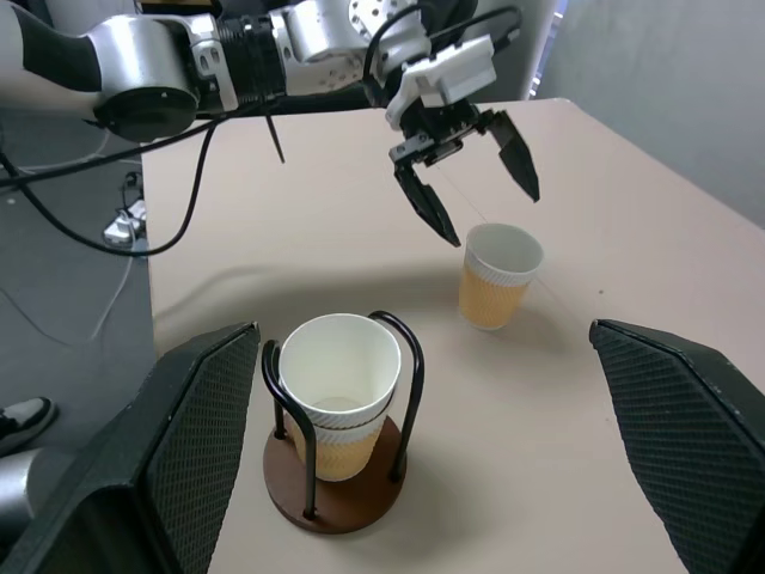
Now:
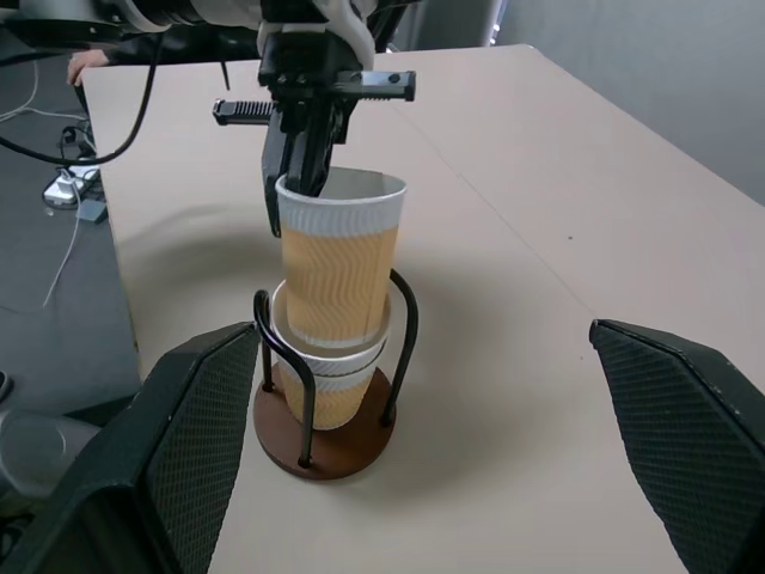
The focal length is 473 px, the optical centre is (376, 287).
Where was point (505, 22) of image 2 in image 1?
[545, 75]
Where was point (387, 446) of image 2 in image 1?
[396, 502]
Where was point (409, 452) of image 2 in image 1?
[417, 510]
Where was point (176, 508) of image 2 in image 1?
on the gripper
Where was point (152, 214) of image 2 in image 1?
[187, 258]
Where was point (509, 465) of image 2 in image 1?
[523, 532]
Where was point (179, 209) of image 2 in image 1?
[213, 255]
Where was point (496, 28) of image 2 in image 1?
[536, 81]
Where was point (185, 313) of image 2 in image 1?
hidden
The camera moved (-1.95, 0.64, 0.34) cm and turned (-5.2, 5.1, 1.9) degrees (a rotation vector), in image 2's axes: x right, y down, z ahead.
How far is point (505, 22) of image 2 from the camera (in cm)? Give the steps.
Match in image 1: (545, 75)
Lens distortion: small
Corrected for the turn = (545, 75) rotated by (5.2, -5.1, -1.9) degrees = (498, 23)
Shift in x = 498 - 505 = -7 px, too small to triangulate
Depth by eye ≈ 118.2 cm
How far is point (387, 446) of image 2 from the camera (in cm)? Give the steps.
Match in image 1: (396, 502)
Lens distortion: small
Corrected for the turn = (396, 502) rotated by (5.2, -5.1, -1.9) degrees = (360, 452)
Shift in x = 360 - 387 = -27 px
Pixels from centre = 360 - 376 = -16 px
Depth = (focal length * move right - pixels from centre * move ahead) / shift = (473 * (-1.95) - (-16) * 0.34) / (-27) = (-922.35 - (-5.44)) / (-27) = -916.91 / (-27) = 34.0 cm
